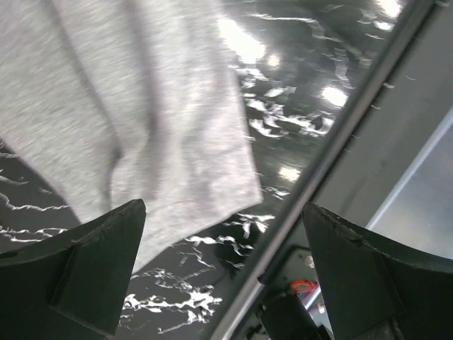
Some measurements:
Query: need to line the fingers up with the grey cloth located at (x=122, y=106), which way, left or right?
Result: left
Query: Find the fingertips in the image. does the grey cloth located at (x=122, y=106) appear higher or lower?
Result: higher
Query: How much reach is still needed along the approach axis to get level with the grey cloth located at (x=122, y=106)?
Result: approximately 3.7 inches
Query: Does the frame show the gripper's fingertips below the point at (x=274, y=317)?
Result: no
